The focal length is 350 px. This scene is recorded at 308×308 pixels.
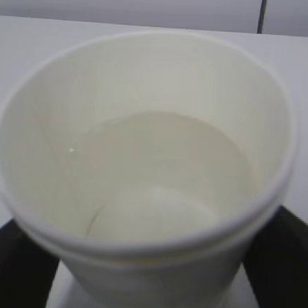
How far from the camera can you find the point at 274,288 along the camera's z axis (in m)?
0.09

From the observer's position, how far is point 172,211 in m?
0.14

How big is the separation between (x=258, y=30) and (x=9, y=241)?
0.921 feet

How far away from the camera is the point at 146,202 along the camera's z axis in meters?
0.14

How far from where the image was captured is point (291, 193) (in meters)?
0.17

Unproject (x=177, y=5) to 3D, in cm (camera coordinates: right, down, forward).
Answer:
(2.1, -13.1, 30.2)

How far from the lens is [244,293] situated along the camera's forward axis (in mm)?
138

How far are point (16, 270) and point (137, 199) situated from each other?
0.223 feet

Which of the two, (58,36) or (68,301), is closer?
(68,301)

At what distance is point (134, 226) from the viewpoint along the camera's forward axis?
0.14 meters

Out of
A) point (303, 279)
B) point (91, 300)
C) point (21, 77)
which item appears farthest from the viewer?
point (21, 77)

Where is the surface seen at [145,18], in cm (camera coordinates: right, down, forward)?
(-0.8, -12.6, 31.7)

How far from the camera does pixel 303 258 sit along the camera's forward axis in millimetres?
80

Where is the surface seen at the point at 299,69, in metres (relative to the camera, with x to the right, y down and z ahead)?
(0.101, -0.059, 0.241)

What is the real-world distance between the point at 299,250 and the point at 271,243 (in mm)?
13

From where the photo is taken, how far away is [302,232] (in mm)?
86

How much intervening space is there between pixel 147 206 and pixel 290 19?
0.23 m

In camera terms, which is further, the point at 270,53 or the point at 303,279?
the point at 270,53

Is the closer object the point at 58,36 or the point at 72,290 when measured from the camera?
the point at 72,290

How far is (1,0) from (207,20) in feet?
0.66

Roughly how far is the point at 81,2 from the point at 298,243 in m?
0.30

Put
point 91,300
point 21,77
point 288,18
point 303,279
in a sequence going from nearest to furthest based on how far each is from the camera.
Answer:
point 303,279
point 91,300
point 21,77
point 288,18

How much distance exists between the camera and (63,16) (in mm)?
333
